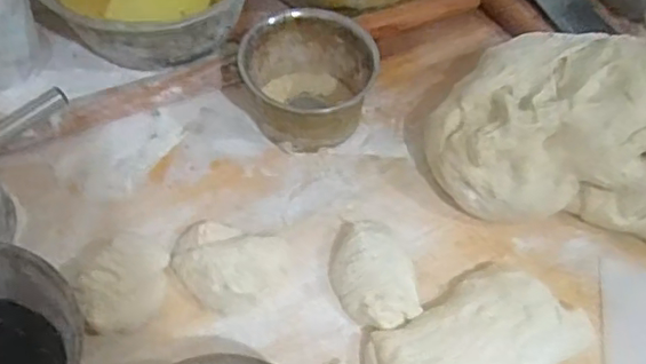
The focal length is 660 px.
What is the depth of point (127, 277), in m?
0.558
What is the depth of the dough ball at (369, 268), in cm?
59.6
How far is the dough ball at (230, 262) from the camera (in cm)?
59.8
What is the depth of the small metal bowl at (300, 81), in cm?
66.0
